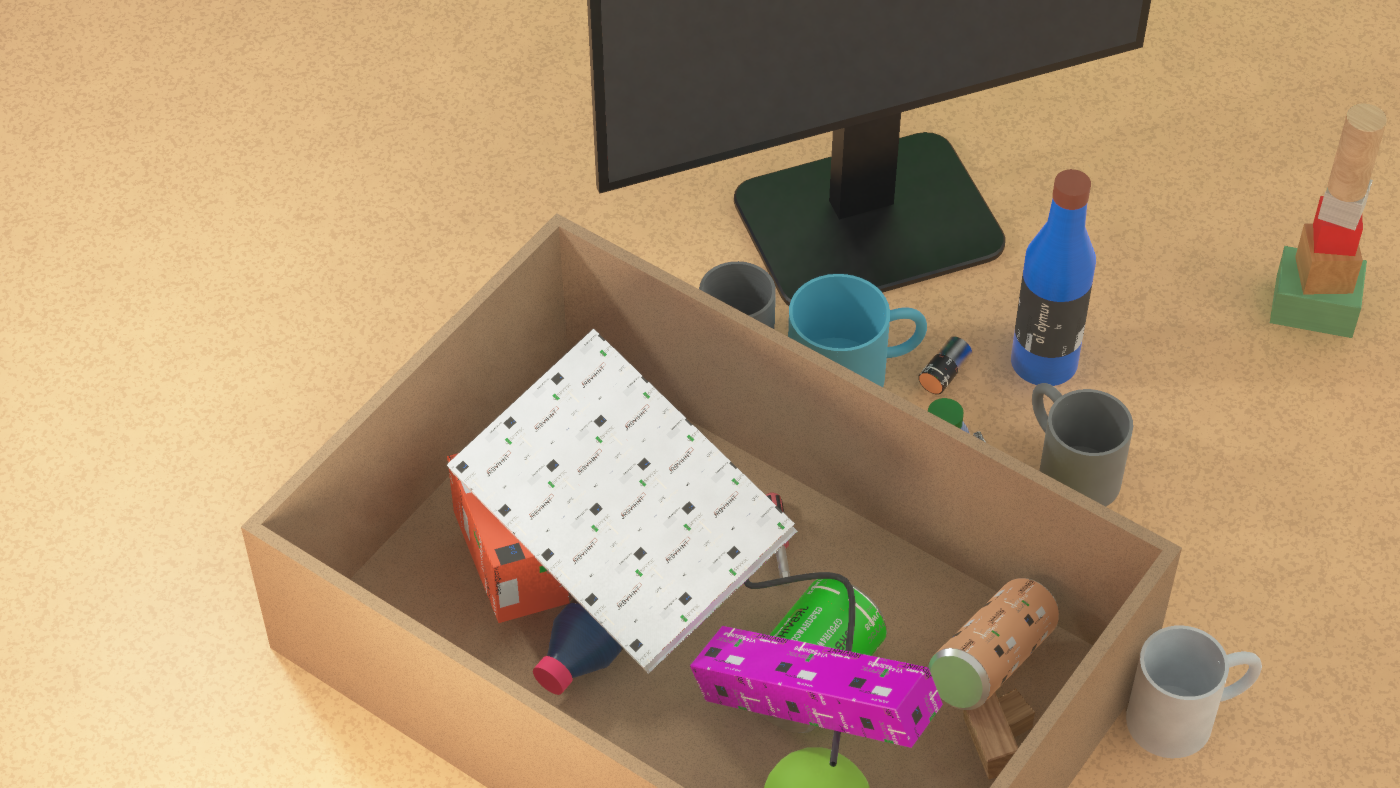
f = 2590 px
The z-distance from the camera to the mug located at x=1182, y=689 is 2.09 m.
The z-distance from the camera to point x=809, y=493 is 2.22 m.
The z-distance from the camera to point x=807, y=666 is 1.94 m.
The z-distance from the camera to the book located at x=622, y=500 is 2.03 m.
The z-distance from the camera to the block located at x=991, y=736 is 2.00 m.
